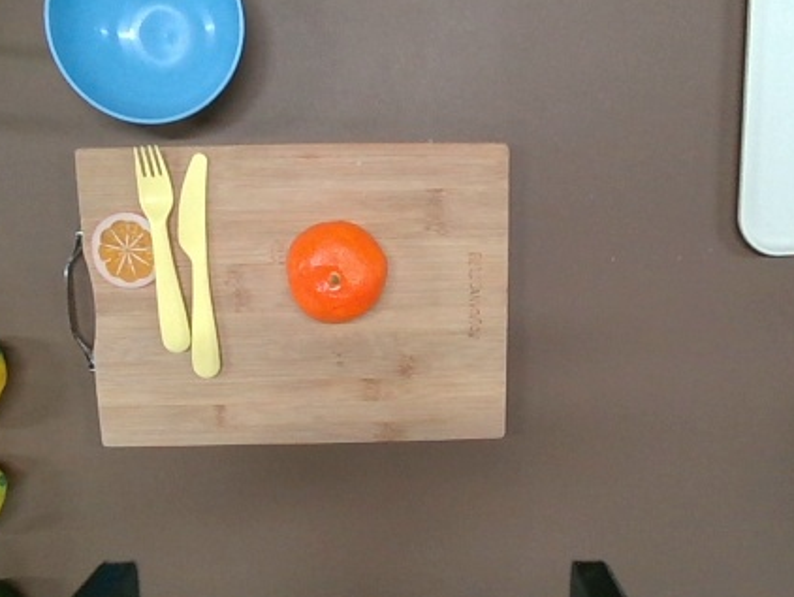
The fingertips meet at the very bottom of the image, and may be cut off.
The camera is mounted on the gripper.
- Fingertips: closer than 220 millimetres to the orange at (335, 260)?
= nope
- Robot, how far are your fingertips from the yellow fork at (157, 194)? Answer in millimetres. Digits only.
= 448
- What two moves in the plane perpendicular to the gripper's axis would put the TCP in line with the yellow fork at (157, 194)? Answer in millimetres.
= left 177, up 109
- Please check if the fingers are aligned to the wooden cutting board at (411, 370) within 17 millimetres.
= nope
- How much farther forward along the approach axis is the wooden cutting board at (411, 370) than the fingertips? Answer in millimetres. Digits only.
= 423
